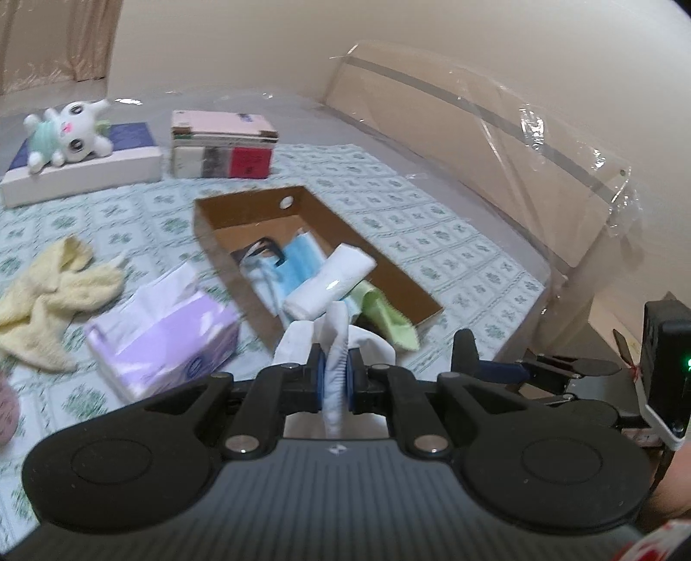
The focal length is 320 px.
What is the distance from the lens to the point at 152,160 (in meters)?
0.53

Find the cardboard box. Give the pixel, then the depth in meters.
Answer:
(394,286), 0.470 meters

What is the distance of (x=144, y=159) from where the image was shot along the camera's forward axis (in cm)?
51.6

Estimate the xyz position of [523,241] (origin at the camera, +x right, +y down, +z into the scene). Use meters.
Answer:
(0.673, -0.113, 1.025)

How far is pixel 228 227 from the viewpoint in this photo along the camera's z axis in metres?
0.52

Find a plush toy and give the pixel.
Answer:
[73, 129]

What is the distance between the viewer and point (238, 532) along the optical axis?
0.118 ft

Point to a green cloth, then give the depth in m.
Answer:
(388,319), 0.353 m

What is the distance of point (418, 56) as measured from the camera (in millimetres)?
1266

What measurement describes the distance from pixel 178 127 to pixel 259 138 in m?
0.18

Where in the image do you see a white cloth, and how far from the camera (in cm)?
[334, 345], 12.8 cm

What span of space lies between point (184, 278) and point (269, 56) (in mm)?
1497

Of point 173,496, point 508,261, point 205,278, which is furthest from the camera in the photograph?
point 508,261

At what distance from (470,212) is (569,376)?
2.975 ft

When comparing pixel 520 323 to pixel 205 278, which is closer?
pixel 205 278

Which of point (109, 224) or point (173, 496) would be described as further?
point (109, 224)

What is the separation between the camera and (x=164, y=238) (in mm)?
447

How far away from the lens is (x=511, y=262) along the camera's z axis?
2.669 ft

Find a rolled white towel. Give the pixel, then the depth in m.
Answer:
(330,281), 0.379 m

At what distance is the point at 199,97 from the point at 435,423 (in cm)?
151.2

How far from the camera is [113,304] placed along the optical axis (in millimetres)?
329

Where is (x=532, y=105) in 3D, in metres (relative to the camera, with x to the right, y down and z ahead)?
(0.768, -0.658, 0.972)

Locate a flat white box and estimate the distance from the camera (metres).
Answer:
(86,172), 0.444 metres
